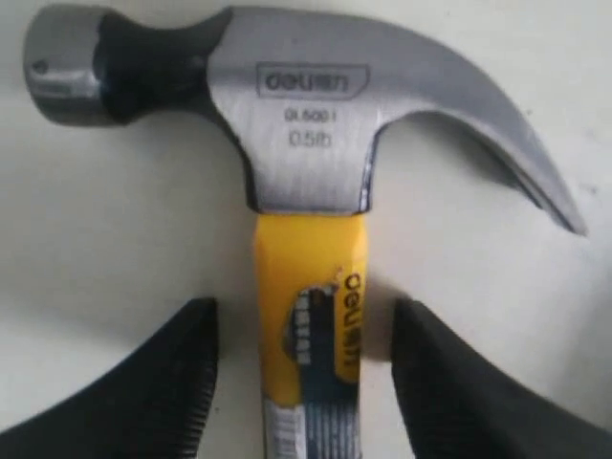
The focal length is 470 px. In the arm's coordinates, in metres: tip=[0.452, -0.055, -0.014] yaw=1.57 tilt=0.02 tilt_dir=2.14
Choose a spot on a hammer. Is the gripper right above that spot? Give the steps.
Hammer: at (306, 183)
Going straight down, the gripper lands at: (310, 333)
Gap right in the picture ≈ -0.001 m
Gap up in the picture ≈ 0.046 m
Picture right, in the arm's axes = (cos(yaw), sin(yaw)) = (cos(1.57), sin(1.57)) = (0.001, 1.000)
Picture up, in the arm's axes = (-sin(yaw), cos(yaw)) = (-1.000, 0.001)
Move = gap right × picture right + gap up × picture up = -0.001 × (0.001, 1.000) + 0.046 × (-1.000, 0.001) = (-0.046, -0.001) m
New position = tip + move = (0.452, -0.055) + (-0.046, -0.001) = (0.406, -0.056) m
Distance to move = √((-0.046)² + (-0.001)²) = 0.046 m
Lined up (within 0.02 m)? 0.046 ≥ 0.02, so no
